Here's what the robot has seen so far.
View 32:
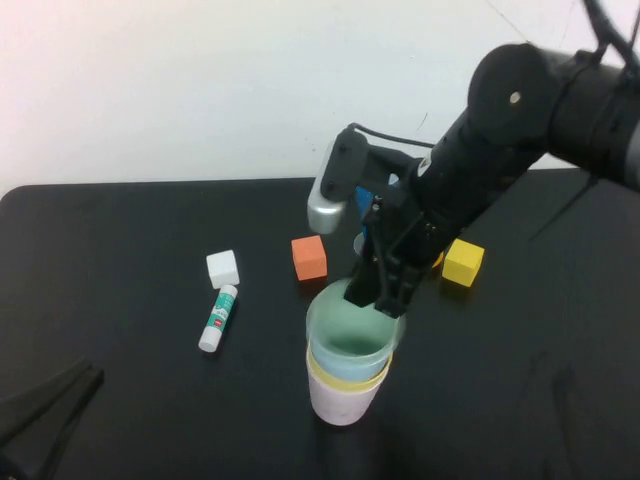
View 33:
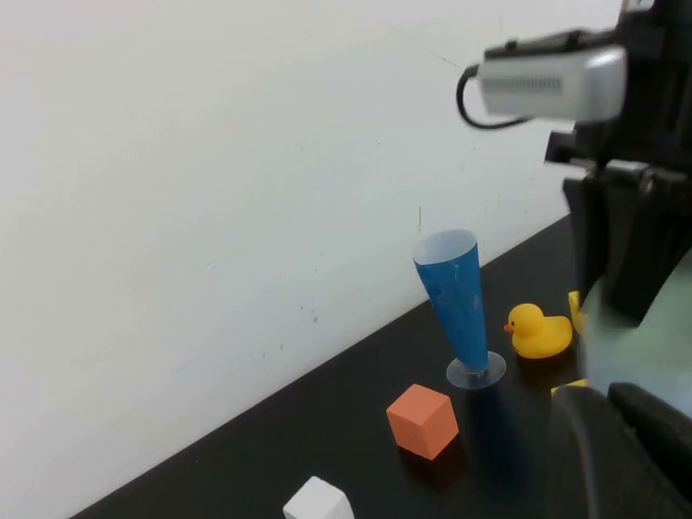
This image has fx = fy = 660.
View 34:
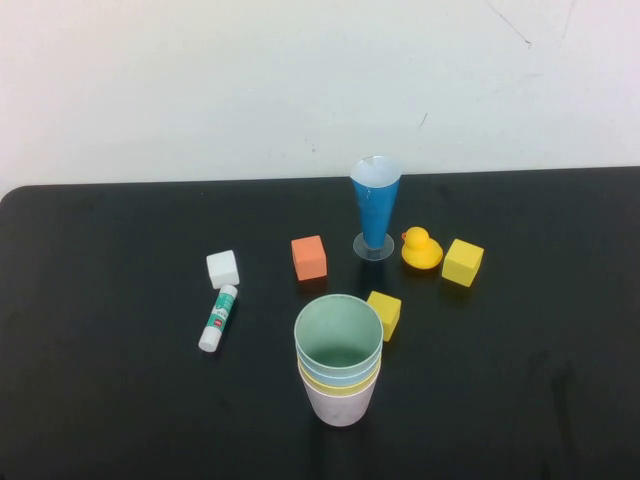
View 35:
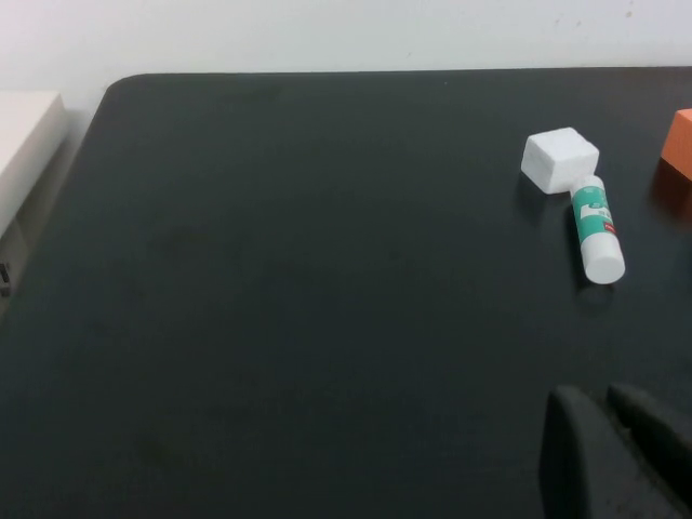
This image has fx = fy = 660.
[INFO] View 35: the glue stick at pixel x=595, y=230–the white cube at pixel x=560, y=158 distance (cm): 7
